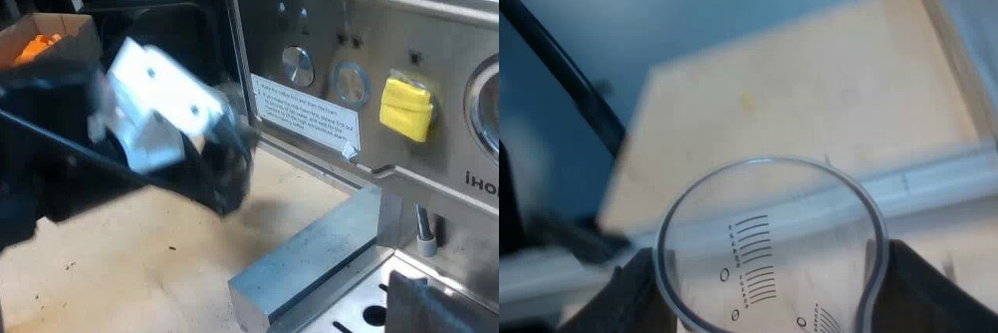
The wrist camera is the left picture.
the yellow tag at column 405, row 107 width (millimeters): 20
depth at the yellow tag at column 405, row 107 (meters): 0.226
